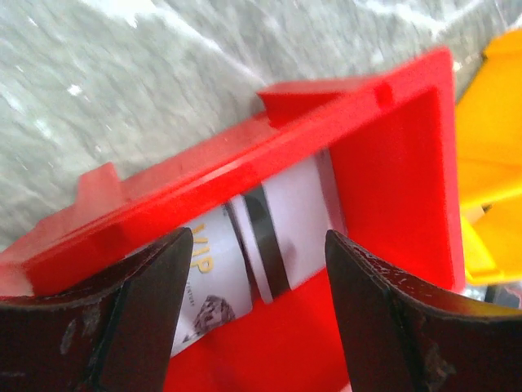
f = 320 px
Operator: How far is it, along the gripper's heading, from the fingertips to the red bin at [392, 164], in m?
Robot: 0.024 m ahead.
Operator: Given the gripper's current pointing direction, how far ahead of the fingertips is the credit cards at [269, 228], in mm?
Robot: I'd say 16 mm.
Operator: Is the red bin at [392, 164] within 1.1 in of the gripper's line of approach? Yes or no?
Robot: no
